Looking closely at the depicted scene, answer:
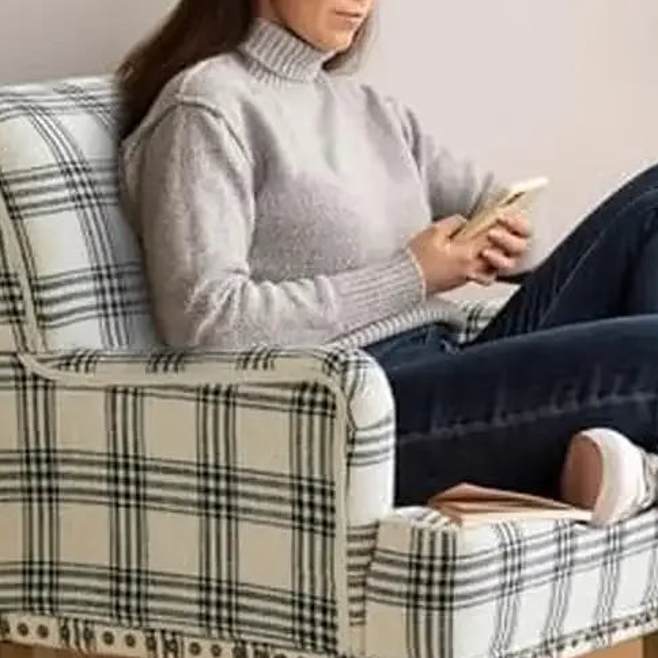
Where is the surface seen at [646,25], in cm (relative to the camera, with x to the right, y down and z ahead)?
(42, -41, 337)

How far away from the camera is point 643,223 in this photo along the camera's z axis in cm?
288

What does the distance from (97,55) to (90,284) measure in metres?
0.69

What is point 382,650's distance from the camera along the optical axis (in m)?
2.51

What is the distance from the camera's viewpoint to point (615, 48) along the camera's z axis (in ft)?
11.1

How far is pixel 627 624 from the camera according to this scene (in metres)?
2.69

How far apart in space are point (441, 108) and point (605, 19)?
9.8 inches

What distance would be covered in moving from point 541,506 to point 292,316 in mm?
347

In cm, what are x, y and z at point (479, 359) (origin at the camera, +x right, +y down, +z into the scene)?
(16, 3, 262)

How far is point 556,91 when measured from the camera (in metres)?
3.39

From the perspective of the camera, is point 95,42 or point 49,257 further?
point 95,42

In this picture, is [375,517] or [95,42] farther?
[95,42]

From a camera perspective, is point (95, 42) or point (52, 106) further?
point (95, 42)

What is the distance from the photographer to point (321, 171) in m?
2.82

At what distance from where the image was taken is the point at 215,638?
2.65 metres

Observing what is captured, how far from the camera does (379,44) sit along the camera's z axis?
3377 millimetres

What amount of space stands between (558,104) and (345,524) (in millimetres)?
1042

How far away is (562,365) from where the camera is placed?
102 inches

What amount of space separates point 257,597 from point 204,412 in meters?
0.20

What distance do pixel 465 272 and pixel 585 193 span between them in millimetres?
617

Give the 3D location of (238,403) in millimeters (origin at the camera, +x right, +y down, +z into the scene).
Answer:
(-92, 75, 2579)
